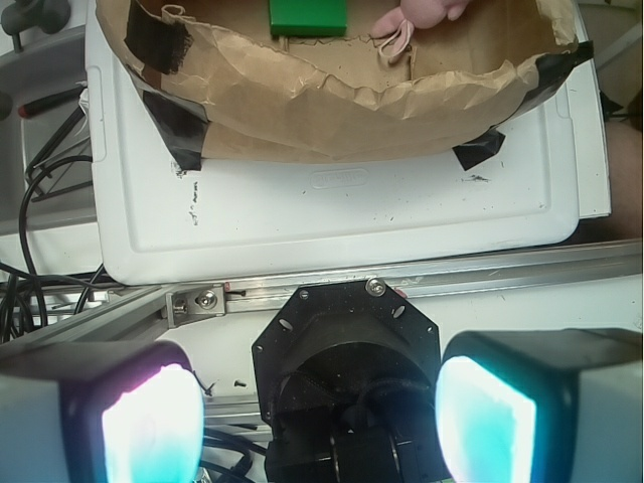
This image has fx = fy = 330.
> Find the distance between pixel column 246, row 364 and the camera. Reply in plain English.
The range from the camera to pixel column 246, row 364 is 290 mm.
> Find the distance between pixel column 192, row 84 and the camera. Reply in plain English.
The range from the camera to pixel column 192, row 84 is 176 mm.
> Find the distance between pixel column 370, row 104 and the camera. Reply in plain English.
The range from the camera to pixel column 370, row 104 is 161 mm.
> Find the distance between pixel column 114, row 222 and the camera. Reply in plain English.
The range from the camera to pixel column 114, row 222 is 281 mm.
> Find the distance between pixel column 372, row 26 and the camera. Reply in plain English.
The range from the camera to pixel column 372, row 26 is 276 mm.
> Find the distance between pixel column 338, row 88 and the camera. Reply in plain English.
The range from the camera to pixel column 338, row 88 is 155 mm.
